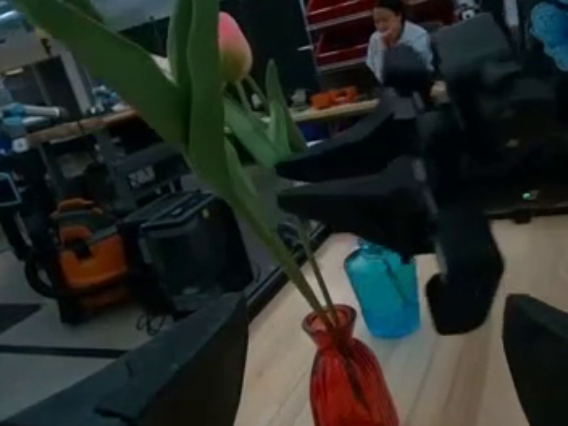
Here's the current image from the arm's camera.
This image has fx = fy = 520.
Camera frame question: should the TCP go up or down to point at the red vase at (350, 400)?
down
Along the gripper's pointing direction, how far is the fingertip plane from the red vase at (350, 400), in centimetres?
18cm
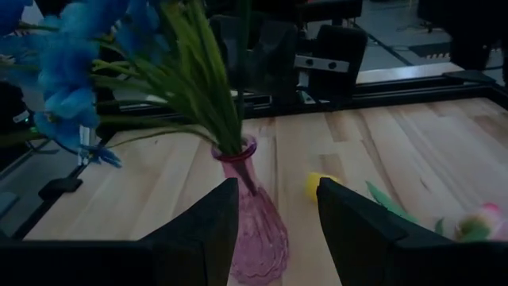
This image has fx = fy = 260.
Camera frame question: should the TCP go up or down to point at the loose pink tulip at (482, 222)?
down
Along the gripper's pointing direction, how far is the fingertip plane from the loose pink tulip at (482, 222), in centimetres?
11cm
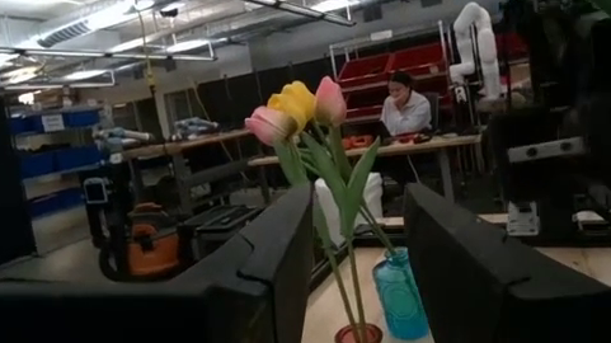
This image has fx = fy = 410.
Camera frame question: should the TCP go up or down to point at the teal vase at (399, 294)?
down
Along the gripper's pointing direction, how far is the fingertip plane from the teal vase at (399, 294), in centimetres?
29cm
